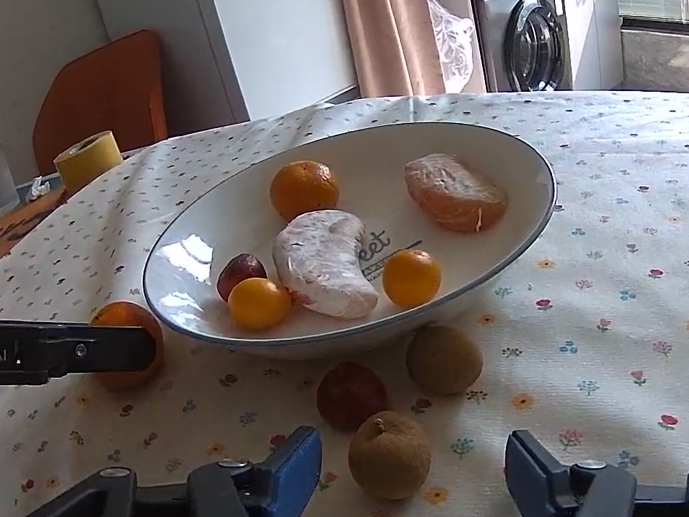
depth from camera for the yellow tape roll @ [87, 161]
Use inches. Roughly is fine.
It's 21 in away.

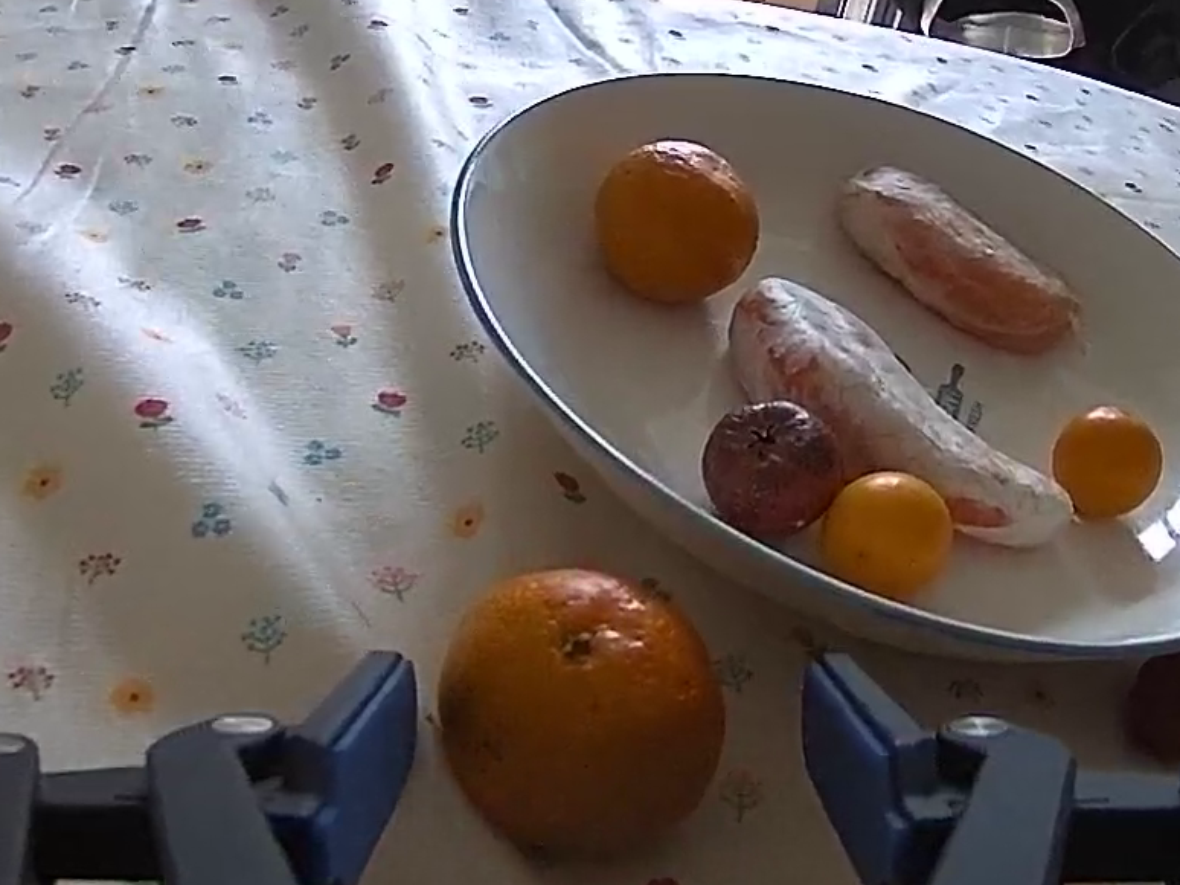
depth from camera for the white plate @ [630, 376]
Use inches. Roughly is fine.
It's 10 in away.

